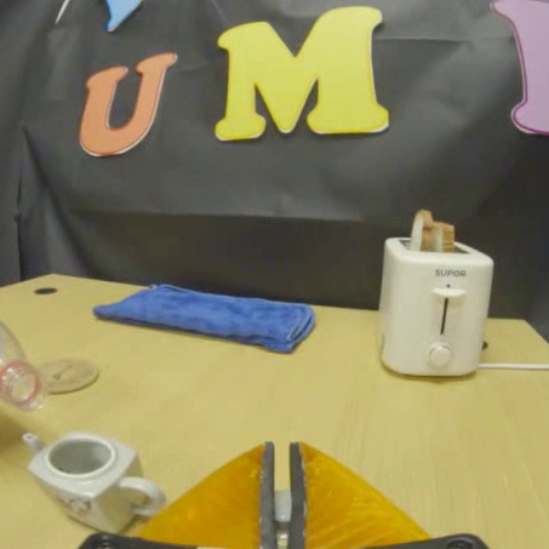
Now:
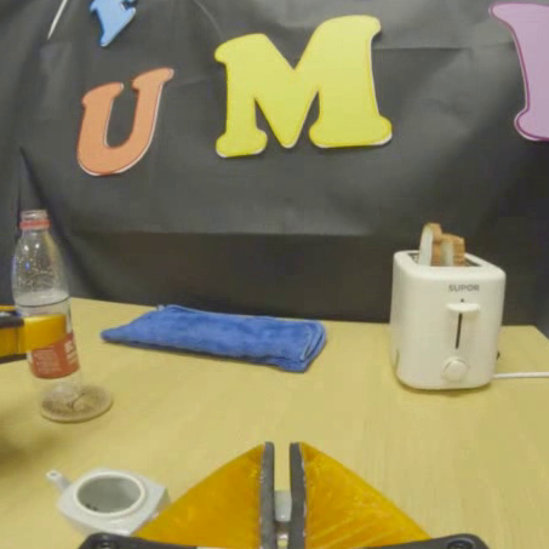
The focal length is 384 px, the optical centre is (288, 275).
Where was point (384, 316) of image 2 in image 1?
[374, 303]
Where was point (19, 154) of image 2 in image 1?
[22, 134]
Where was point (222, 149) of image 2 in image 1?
[221, 133]
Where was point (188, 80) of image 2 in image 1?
[191, 66]
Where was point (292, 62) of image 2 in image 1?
[293, 50]
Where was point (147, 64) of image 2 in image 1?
[151, 49]
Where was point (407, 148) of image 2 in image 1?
[403, 137]
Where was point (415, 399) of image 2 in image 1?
[399, 384]
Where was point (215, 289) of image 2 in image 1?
[208, 271]
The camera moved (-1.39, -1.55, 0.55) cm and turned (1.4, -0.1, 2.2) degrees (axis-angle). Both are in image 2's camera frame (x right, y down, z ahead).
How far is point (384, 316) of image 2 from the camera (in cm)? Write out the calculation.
Match in image 1: (374, 303)
Lens distortion: too large to triangulate
Estimated depth: about 69.3 cm
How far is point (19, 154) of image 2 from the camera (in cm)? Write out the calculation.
Match in image 1: (22, 134)
Lens distortion: too large to triangulate
Estimated depth: about 98.2 cm
